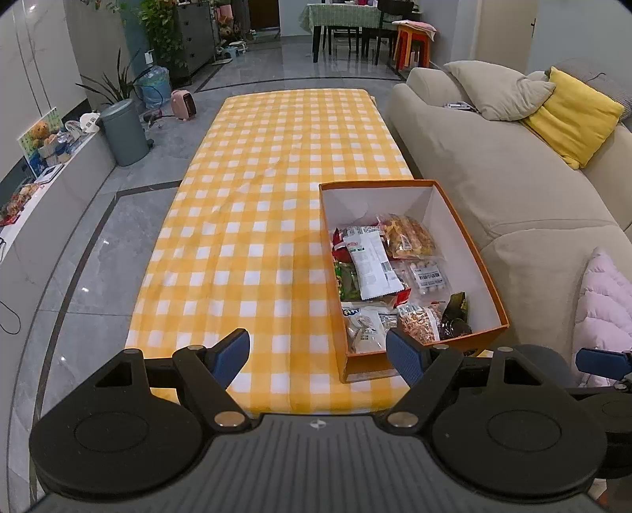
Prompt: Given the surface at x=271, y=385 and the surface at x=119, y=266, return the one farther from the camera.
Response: The surface at x=119, y=266

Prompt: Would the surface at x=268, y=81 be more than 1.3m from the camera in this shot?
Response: Yes

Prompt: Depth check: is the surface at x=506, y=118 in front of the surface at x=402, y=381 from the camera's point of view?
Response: No

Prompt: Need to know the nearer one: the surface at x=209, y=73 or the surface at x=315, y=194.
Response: The surface at x=315, y=194

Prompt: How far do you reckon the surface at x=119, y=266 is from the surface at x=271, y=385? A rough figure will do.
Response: 1.02m

